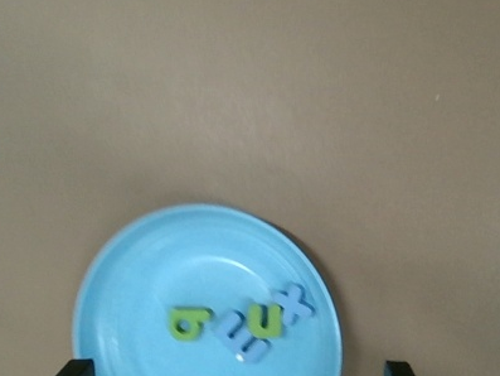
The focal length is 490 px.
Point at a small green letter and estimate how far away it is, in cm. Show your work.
Location: (185, 321)
Edges: (190, 308), (190, 340)
Span in pixels = 340 - 308 = 32 px
Real span ~ 2.3 cm
Depth = focal length * real span / span in pixels = 490 * 2.3 / 32 = 35.2 cm
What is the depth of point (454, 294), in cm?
33.9
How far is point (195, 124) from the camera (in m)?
0.372
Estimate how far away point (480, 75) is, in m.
0.334
